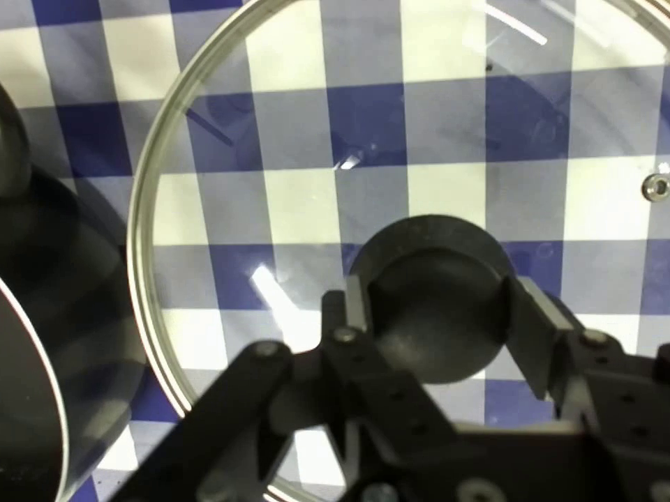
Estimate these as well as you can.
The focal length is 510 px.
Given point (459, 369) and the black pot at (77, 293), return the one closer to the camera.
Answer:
point (459, 369)
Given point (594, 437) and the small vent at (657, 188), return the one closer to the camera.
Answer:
point (594, 437)
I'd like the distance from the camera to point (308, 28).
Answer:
26 centimeters
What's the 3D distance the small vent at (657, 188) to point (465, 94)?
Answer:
11 centimeters
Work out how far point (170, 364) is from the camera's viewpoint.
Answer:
23 centimeters
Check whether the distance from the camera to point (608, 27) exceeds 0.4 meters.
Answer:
nope
